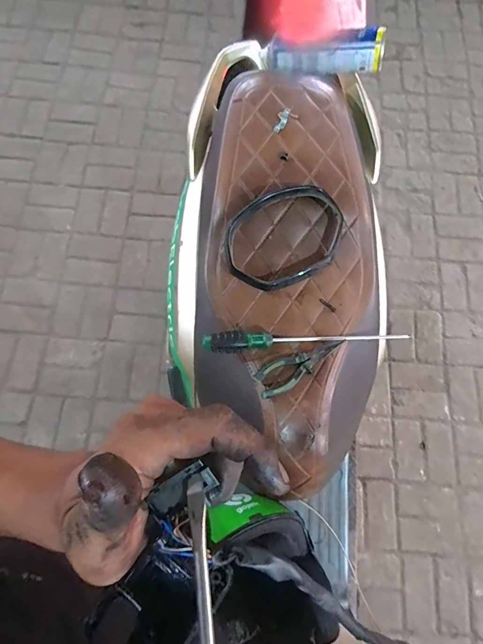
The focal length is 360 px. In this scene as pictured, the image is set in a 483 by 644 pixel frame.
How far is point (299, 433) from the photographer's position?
538 mm

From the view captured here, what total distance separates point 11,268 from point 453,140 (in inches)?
77.56

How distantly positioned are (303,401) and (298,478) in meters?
0.13

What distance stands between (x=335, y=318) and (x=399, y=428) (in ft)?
2.91

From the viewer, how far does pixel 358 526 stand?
118.9cm

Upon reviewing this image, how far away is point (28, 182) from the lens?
1524 mm

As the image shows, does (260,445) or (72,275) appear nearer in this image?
(260,445)

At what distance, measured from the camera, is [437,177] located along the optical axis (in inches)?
62.65

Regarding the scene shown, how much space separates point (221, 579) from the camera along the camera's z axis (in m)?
0.18

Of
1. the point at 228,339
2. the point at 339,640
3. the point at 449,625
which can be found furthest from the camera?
the point at 449,625

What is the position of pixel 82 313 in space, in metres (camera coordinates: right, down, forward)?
(-0.613, -0.032, 1.387)

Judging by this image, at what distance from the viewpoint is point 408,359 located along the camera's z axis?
4.538 ft

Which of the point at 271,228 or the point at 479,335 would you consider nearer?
the point at 271,228

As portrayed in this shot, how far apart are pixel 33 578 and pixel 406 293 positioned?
1475mm

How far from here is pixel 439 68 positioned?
1756mm

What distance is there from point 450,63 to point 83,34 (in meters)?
1.87

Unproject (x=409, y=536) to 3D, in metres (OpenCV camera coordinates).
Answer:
(0.558, 0.713, 1.193)

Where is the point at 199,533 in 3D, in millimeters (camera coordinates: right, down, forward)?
(-18, 91, 155)

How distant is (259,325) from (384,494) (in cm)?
94.7

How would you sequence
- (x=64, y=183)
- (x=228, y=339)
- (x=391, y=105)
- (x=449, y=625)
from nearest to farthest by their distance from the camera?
1. (x=228, y=339)
2. (x=449, y=625)
3. (x=64, y=183)
4. (x=391, y=105)

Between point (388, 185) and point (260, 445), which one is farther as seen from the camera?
point (388, 185)

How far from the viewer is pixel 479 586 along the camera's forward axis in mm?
1099

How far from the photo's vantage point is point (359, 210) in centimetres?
59.8
